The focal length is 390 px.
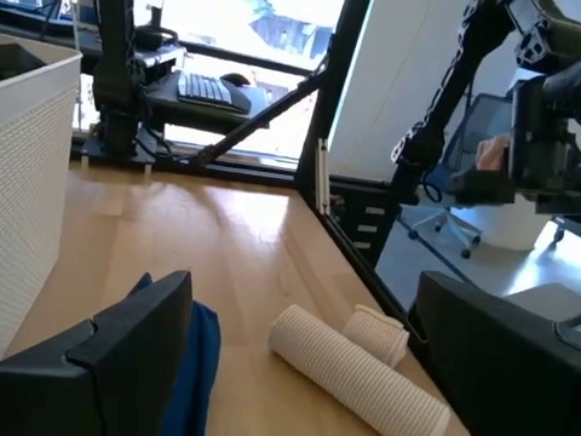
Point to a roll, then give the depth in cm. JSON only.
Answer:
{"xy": [339, 363], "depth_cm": 33.5}

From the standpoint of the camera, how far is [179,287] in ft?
0.303

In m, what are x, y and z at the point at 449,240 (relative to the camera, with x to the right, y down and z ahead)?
(1.353, 0.193, 3.471)

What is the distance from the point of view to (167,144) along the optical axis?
28.65 inches

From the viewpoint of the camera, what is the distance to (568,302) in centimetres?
73.4

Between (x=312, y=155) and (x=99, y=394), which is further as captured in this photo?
(x=312, y=155)

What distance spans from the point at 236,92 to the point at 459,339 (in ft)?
3.887

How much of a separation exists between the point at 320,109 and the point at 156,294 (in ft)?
2.404

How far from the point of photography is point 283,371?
0.359 meters

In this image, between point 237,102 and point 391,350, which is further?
point 237,102

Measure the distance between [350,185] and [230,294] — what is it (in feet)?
1.619

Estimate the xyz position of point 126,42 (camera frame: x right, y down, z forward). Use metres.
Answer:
(-0.256, -0.273, 0.590)

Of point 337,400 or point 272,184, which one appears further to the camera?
point 272,184

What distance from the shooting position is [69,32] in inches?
37.25

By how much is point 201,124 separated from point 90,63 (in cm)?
30.2

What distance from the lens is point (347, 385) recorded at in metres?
0.328

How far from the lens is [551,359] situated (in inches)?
2.54

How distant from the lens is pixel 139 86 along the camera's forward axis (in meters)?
0.649
